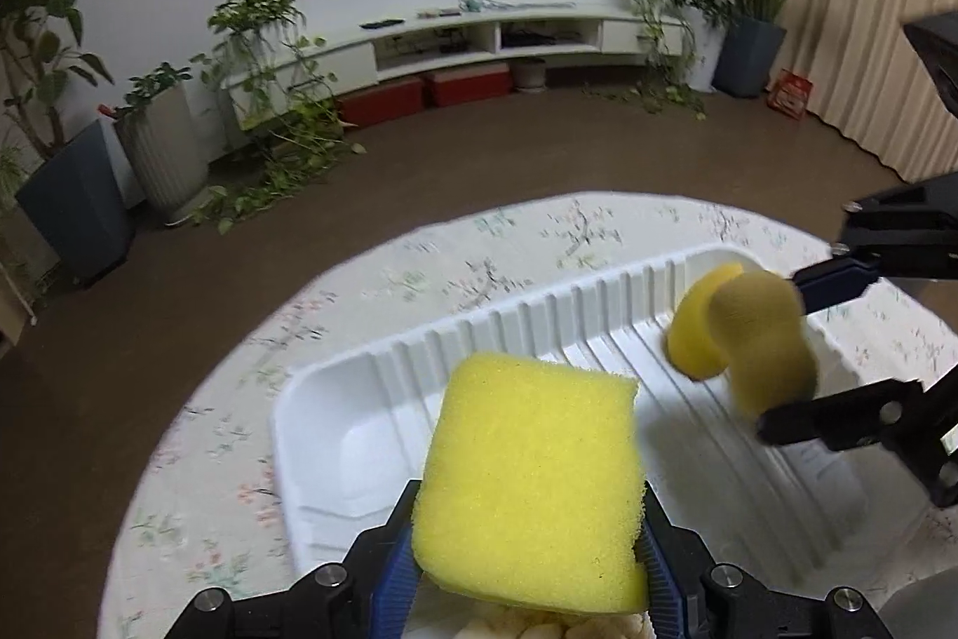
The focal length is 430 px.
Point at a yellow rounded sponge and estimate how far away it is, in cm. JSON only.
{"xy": [695, 341], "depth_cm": 20.1}
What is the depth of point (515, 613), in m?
0.121
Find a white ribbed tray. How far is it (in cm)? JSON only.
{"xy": [334, 425], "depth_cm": 18.1}
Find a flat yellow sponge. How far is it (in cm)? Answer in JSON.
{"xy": [530, 481], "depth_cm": 9.8}
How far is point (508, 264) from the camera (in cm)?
25.9
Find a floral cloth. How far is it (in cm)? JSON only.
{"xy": [200, 495], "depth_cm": 16.6}
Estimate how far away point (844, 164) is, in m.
1.571
